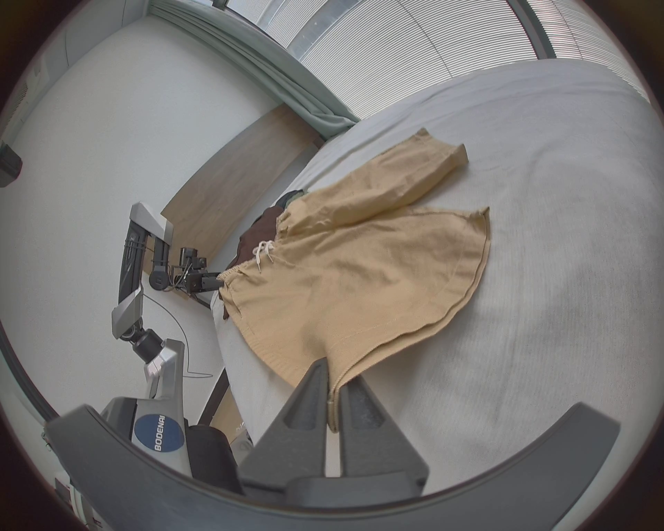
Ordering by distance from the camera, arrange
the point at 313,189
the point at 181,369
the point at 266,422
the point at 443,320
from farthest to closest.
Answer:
1. the point at 313,189
2. the point at 181,369
3. the point at 266,422
4. the point at 443,320

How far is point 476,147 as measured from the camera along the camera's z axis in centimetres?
19.5

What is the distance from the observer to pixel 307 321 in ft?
0.72

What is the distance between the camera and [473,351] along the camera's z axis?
0.326 ft

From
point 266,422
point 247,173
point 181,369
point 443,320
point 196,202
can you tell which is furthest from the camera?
point 247,173

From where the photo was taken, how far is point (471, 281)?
0.12 metres

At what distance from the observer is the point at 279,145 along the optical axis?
107.7cm

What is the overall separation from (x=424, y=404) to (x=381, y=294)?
105mm

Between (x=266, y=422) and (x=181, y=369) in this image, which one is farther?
(x=181, y=369)

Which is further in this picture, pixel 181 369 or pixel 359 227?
pixel 181 369

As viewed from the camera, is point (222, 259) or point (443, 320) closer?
point (443, 320)

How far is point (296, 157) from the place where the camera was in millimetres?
1156

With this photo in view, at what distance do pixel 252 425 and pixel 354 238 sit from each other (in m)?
0.32

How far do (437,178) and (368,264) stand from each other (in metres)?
0.15

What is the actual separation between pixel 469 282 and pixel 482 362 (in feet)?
0.20

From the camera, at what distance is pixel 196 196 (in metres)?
0.81

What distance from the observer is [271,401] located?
199mm

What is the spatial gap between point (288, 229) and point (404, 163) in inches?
10.73

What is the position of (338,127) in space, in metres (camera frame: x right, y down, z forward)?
(0.054, -0.974, 1.065)

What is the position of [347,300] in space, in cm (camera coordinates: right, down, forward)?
(1.9, 3.8, 20.0)

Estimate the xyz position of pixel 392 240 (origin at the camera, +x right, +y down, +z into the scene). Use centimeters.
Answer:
(7.4, -3.1, 20.9)

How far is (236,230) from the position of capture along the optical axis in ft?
3.18

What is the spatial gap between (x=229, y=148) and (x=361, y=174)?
1.02m
